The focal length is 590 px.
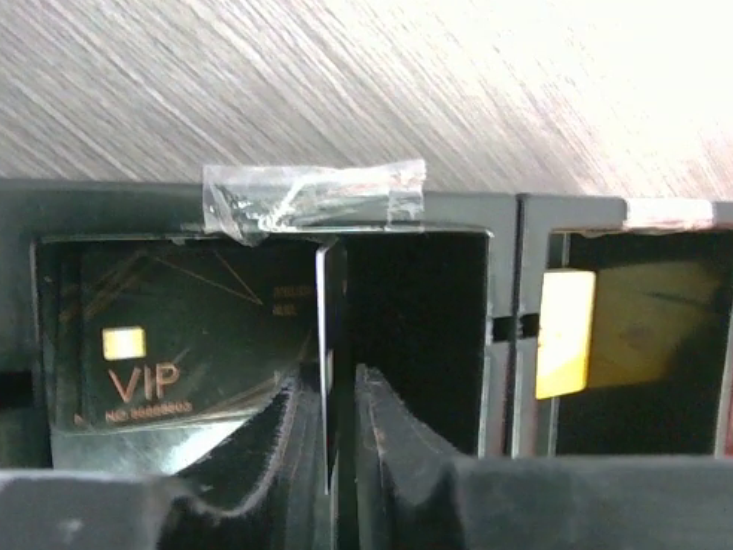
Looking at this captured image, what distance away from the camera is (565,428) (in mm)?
274

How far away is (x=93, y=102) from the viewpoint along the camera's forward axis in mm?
168

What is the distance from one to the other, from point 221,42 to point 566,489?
184 mm

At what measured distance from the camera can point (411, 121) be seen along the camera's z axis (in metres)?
0.226

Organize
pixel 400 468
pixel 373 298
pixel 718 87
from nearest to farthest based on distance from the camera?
pixel 400 468 → pixel 373 298 → pixel 718 87

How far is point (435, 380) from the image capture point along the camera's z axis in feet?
0.537

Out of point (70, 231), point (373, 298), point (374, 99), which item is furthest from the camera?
point (374, 99)

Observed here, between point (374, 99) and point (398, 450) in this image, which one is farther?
point (374, 99)

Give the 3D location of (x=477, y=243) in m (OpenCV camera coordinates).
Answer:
(0.028, -0.008, 0.149)

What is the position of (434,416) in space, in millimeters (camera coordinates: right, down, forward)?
(19, 40, 165)

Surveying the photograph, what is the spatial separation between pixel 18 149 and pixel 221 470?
0.128 metres

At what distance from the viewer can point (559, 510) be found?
0.105 feet

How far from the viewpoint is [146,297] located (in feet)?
0.560

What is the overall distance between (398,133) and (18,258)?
0.154m

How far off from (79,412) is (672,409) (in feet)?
0.708

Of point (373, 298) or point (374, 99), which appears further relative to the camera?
point (374, 99)

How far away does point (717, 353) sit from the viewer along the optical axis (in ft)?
0.711

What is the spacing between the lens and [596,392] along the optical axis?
25.9 centimetres

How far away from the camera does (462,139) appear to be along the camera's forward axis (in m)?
0.240

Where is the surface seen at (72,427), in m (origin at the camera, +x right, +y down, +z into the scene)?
(-0.086, 0.044, 0.165)

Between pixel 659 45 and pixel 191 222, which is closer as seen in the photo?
pixel 191 222

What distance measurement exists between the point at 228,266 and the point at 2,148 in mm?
69

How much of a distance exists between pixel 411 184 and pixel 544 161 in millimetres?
151
